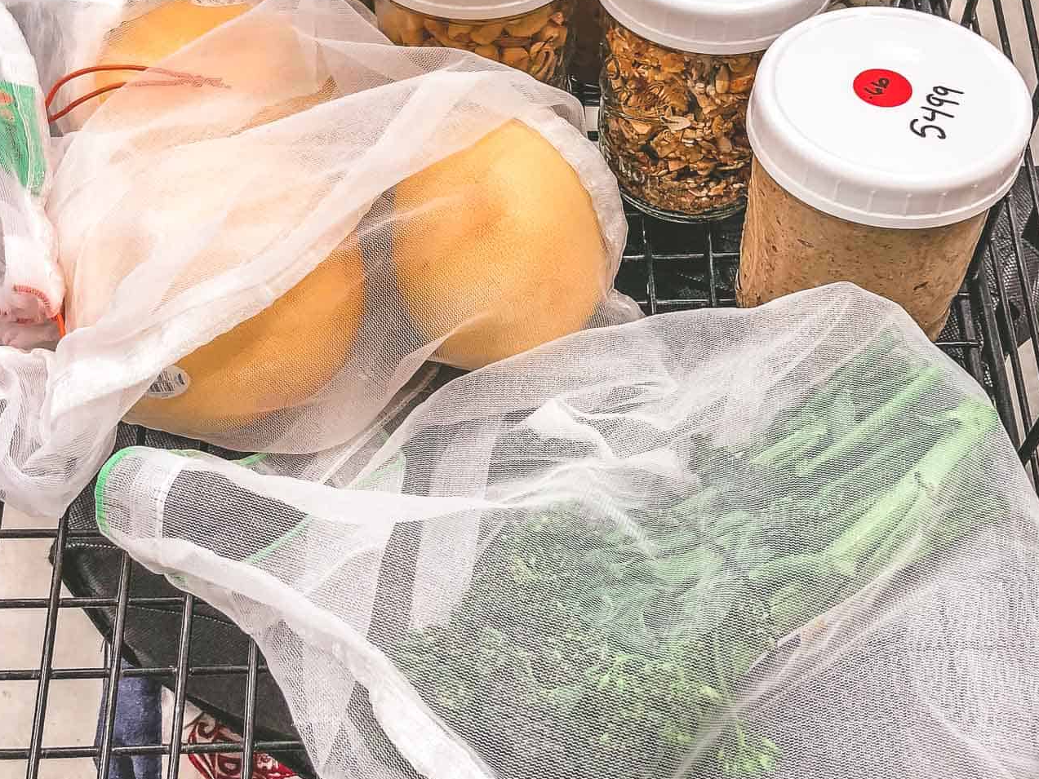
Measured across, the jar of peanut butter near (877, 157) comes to 9.0 cm.
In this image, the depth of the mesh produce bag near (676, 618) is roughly 70.3 cm.
